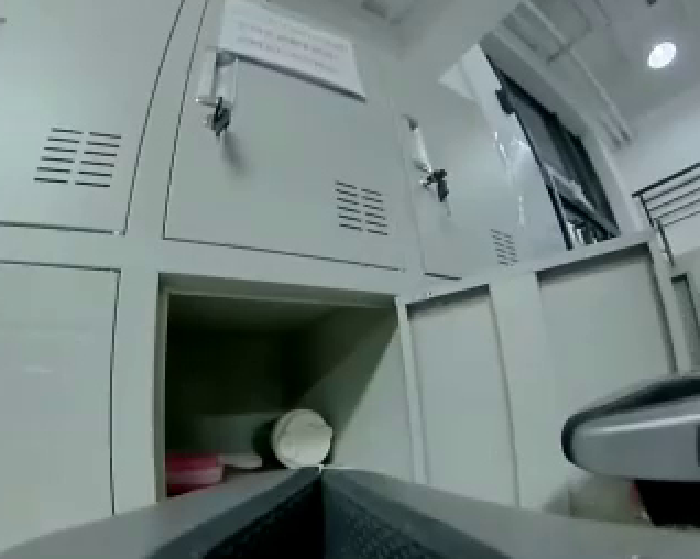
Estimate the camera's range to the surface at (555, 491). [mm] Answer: Its depth is about 236 mm.
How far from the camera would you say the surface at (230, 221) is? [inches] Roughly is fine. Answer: It's roughly 11 in from the lens.
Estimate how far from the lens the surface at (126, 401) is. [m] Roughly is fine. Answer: It's roughly 0.20 m from the lens.
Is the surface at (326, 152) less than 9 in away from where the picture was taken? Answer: no
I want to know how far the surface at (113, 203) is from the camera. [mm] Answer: That's 237 mm.
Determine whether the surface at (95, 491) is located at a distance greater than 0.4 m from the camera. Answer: no
